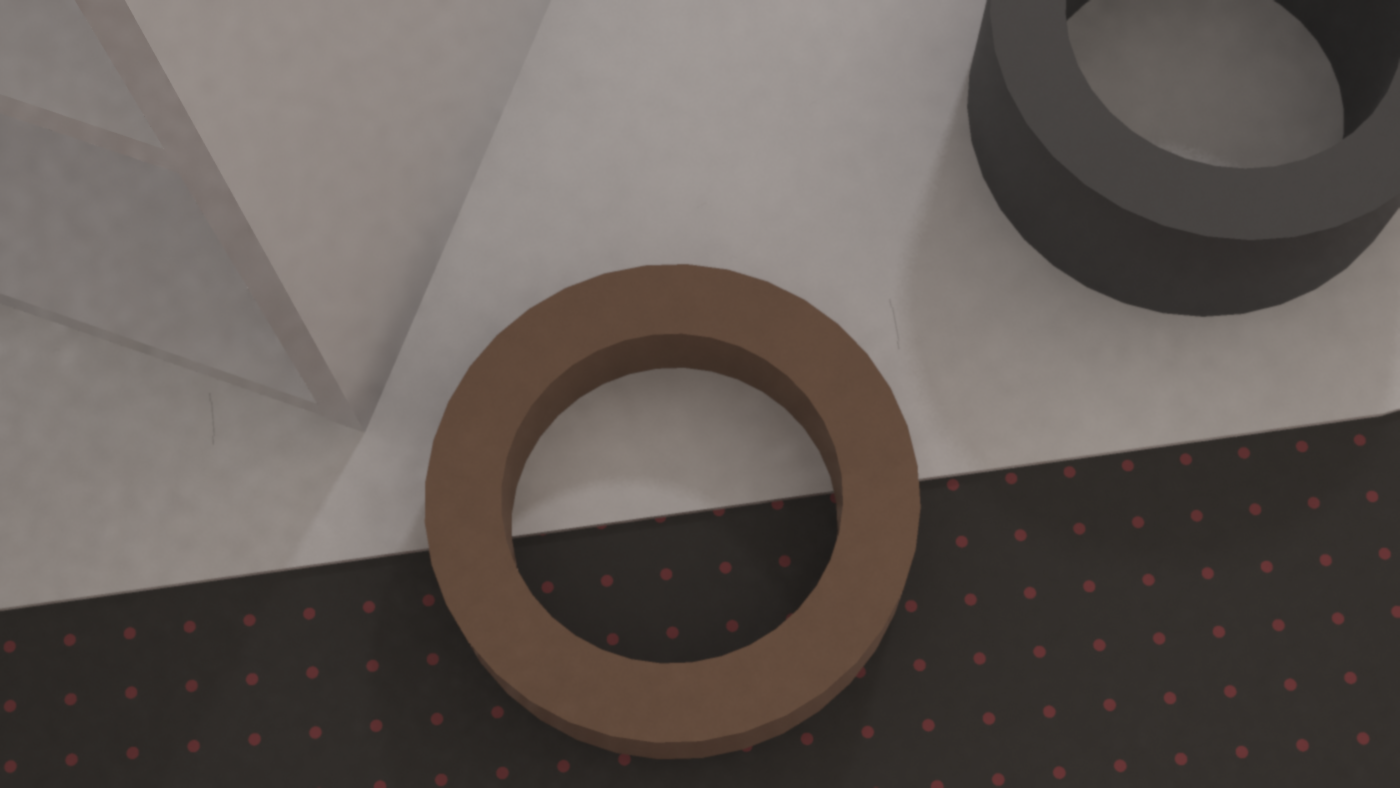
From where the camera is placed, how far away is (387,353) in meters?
0.49

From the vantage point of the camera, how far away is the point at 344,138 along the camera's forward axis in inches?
16.19

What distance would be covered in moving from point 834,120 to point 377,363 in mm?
129

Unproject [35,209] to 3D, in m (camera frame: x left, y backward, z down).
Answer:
(0.160, -0.504, -0.044)

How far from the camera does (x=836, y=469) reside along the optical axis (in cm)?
47.4

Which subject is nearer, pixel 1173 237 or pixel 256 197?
pixel 256 197

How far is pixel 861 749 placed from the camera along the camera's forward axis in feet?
1.55

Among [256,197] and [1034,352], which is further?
[1034,352]

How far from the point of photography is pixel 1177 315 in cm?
50.2

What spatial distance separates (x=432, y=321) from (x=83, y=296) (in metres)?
0.08

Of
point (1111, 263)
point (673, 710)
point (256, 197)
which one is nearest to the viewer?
point (256, 197)

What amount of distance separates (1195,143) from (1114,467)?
0.283ft

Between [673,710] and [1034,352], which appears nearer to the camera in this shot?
[673,710]

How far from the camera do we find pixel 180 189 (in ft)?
1.66

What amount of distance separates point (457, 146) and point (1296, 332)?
204 mm

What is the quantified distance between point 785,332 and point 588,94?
90 millimetres

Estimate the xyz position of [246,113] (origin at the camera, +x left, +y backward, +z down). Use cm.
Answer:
(7.7, -35.7, -4.8)

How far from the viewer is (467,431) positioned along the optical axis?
0.47 meters

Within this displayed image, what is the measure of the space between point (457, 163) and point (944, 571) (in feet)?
0.49

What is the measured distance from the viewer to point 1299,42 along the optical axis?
1.722ft

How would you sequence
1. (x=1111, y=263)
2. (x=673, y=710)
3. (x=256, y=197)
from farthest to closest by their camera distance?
(x=1111, y=263), (x=673, y=710), (x=256, y=197)

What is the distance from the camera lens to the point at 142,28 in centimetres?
30.7

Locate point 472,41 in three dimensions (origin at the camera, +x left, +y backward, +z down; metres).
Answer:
(0.052, -0.475, -0.080)
